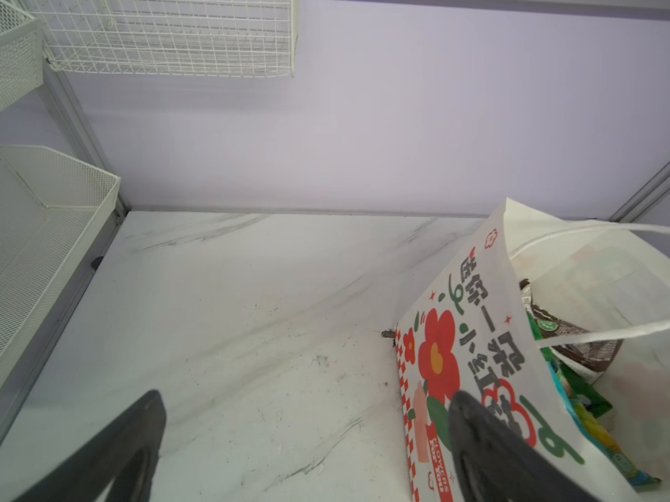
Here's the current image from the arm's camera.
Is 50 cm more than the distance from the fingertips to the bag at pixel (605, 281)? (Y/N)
Y
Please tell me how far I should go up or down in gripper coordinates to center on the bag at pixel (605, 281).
down 6.5 cm
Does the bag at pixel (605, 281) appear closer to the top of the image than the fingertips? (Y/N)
Y
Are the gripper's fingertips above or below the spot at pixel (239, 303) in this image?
below
